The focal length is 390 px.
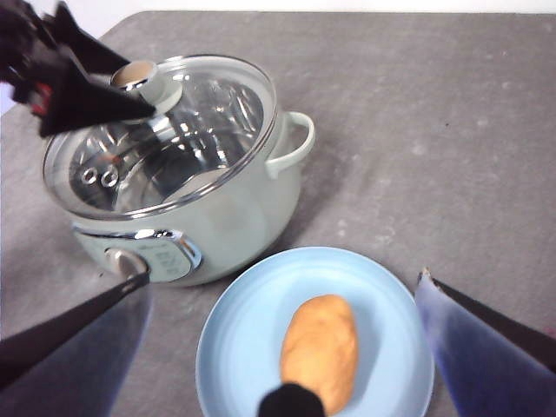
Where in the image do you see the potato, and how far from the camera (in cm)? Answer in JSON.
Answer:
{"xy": [320, 348], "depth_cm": 29.6}

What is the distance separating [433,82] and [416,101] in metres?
0.05

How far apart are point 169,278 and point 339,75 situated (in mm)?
419

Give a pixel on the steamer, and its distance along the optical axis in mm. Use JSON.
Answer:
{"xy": [252, 209], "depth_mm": 364}

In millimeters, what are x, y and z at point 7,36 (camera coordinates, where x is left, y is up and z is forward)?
(199, 122, 279)

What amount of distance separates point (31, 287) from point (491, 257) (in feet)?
1.67

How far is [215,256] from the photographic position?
36.8cm

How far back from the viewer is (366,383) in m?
0.33

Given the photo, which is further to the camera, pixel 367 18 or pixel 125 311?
pixel 367 18

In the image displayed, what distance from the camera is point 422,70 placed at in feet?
1.91

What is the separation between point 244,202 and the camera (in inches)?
13.91

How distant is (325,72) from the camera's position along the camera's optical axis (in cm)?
63.0

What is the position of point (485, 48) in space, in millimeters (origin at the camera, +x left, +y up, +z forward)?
(-297, 236, 583)

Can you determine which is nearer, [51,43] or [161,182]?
[51,43]

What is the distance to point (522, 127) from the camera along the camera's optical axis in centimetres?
47.1

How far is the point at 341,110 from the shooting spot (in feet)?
1.85

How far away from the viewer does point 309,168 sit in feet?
1.65

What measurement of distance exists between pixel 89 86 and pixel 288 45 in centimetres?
47.2

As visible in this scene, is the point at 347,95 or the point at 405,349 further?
the point at 347,95
